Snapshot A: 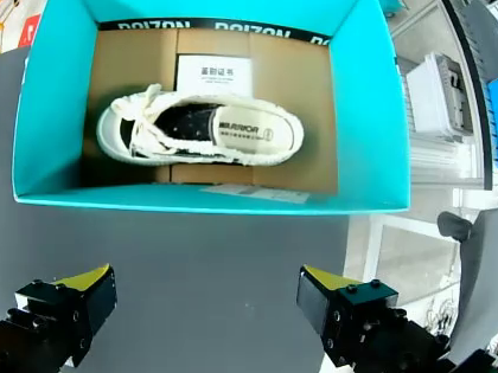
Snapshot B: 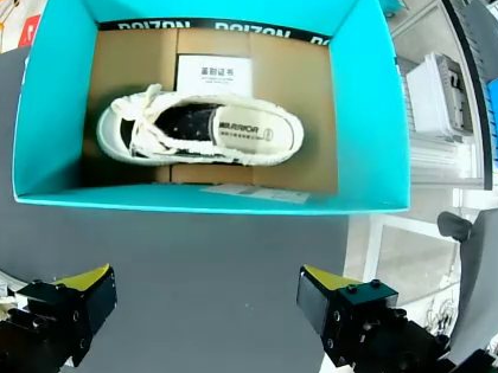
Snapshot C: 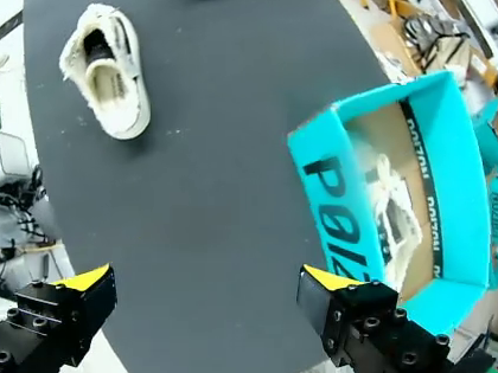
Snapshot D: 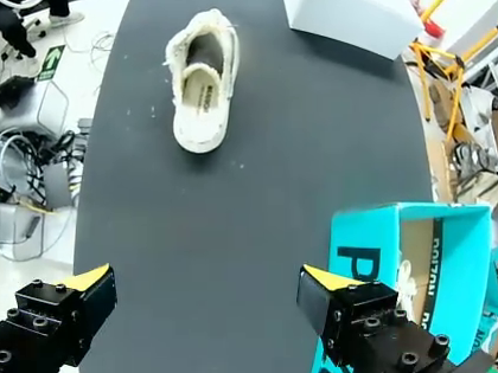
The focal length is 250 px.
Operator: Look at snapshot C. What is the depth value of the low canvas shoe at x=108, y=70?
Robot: Looks like 11.7 inches.
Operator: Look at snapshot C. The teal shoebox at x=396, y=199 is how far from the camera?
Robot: The depth is 12.6 inches.
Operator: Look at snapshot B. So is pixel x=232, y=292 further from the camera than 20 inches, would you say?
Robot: no
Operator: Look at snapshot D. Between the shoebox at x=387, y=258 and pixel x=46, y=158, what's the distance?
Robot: It's about 49.6 inches.
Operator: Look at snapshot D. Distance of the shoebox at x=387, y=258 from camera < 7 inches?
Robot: no
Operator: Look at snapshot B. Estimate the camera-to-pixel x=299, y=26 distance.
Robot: Depth: 12.7 inches.
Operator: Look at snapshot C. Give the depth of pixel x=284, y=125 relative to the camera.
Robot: Close to 15.1 inches.
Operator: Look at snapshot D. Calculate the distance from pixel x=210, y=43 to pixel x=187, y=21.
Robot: Straight line: 5.7 inches.
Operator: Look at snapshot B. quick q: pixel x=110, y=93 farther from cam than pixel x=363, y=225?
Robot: no
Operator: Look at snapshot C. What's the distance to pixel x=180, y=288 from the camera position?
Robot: Roughly 13.7 inches from the viewpoint.
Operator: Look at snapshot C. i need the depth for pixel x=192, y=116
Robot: Looks like 14.2 inches.
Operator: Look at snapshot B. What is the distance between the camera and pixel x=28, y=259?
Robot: I'd estimate 11.6 inches.
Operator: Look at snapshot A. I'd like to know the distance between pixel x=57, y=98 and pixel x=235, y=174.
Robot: Looks like 10.2 inches.
